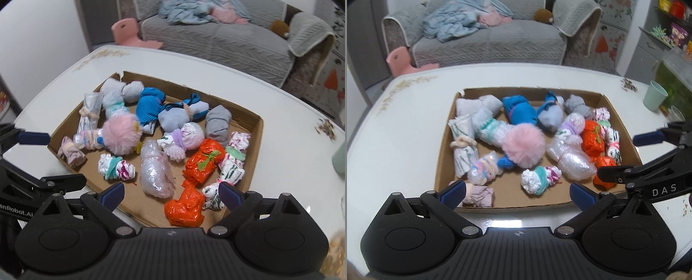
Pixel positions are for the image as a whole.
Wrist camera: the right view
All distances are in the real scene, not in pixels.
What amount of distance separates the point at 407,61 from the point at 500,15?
35.26 inches

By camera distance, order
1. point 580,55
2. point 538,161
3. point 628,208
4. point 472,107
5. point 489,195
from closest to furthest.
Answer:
point 628,208, point 489,195, point 538,161, point 472,107, point 580,55

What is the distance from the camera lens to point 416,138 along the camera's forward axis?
0.940ft

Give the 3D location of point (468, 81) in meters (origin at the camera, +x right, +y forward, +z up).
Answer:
(-0.142, 0.406, 0.180)

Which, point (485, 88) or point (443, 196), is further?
point (485, 88)

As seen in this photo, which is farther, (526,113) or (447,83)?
(447,83)

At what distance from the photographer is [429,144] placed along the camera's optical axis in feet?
0.919

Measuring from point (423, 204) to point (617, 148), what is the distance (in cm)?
29.6

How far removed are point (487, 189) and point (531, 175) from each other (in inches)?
2.47

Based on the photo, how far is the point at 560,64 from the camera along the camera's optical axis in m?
1.133

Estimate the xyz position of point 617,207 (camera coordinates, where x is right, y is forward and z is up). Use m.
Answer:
(0.059, 0.078, -0.036)

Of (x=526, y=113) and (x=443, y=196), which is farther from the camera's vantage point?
(x=526, y=113)

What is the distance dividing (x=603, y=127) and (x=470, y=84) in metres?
0.342

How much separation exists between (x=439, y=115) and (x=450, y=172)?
166mm

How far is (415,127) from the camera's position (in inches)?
11.97

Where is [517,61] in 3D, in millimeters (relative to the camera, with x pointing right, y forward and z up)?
(-18, 1080, 634)

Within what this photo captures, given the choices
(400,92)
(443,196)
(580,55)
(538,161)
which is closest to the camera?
(443,196)

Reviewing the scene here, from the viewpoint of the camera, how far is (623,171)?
5.32 inches

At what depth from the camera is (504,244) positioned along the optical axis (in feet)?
0.165

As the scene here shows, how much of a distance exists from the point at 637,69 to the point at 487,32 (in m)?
1.336

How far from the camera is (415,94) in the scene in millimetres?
374

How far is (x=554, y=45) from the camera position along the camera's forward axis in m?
0.993

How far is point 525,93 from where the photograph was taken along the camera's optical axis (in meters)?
0.323
